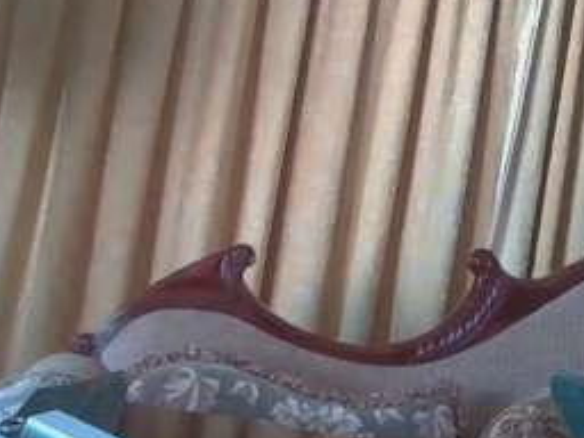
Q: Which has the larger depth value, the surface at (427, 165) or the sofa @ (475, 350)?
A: The surface at (427, 165) lies farther out.
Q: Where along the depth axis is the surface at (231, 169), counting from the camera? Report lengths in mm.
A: The depth is 2618 mm.
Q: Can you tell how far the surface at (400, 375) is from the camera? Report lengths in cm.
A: Maybe 202 cm.
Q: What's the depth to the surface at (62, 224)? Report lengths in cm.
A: It's roughly 263 cm from the lens.
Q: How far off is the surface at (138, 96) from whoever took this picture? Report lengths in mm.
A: About 2605 mm.
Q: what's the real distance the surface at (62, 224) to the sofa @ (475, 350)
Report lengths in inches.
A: Estimated: 49 in.
